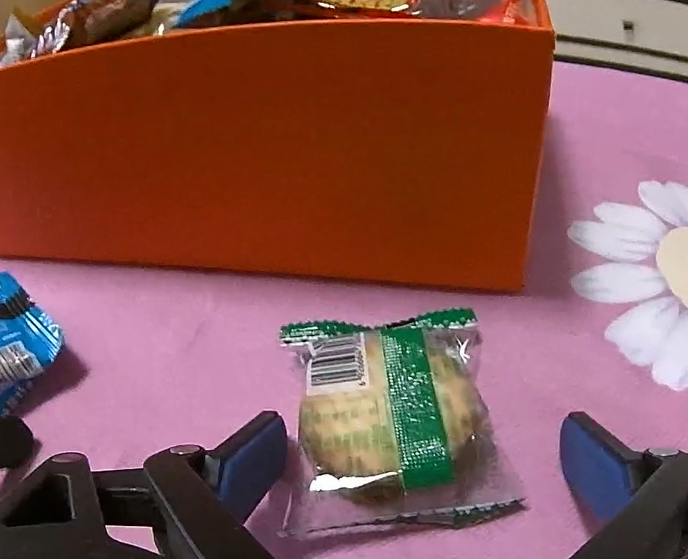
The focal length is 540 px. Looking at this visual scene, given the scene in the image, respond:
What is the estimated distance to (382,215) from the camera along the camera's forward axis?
18.4 centimetres

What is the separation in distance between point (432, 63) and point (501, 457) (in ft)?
0.38

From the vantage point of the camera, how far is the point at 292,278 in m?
0.22

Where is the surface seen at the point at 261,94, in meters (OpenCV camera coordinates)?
(-0.027, -0.056, 0.160)

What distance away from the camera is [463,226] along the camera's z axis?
0.18 metres

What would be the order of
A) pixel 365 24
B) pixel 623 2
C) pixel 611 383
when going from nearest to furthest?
1. pixel 365 24
2. pixel 611 383
3. pixel 623 2

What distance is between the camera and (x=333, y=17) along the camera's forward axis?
0.20 m

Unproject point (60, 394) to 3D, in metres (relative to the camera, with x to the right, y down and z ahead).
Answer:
(-0.110, 0.042, 0.186)

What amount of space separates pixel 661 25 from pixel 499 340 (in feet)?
4.53

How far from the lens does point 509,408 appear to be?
0.16 meters

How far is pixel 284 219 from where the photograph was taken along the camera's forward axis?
0.20 metres

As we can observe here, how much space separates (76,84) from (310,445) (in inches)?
5.81

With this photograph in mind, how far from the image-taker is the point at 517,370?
0.568ft

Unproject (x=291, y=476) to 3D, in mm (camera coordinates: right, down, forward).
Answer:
(-17, 58, 154)

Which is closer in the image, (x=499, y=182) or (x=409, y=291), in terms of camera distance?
(x=499, y=182)

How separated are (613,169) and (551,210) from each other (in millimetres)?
57

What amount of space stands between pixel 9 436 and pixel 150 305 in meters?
0.08

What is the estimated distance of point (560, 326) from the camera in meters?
0.18

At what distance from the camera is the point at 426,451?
134 millimetres

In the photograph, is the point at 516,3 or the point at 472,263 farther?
the point at 516,3

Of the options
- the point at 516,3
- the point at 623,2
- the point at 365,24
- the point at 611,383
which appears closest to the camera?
the point at 365,24
